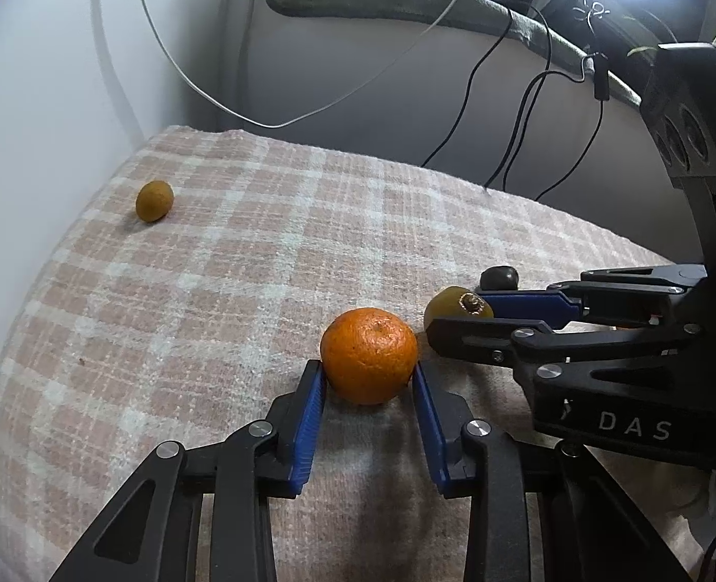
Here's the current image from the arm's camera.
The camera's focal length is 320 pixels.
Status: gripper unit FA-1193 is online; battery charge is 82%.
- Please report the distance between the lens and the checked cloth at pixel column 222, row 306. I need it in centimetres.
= 14.4
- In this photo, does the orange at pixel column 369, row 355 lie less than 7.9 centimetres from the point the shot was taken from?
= No
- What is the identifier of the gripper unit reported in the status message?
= FA-1193
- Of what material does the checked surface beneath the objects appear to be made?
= Woven fabric
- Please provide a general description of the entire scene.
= Two black robotic grippers with blue inner pads are positioned over a surface covered in pale pink and white checked fabric. One gripper holds an orange citrus fruit, while the other, at the right, is at a greenish-brown round fruit. Another small brownish round object and a small dark object rest on the fabric, and several cables hang in the background.
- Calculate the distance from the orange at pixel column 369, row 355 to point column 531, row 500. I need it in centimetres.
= 11.1
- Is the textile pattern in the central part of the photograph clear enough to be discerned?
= Yes, the pattern is clearly discernible in the central part of the photograph.
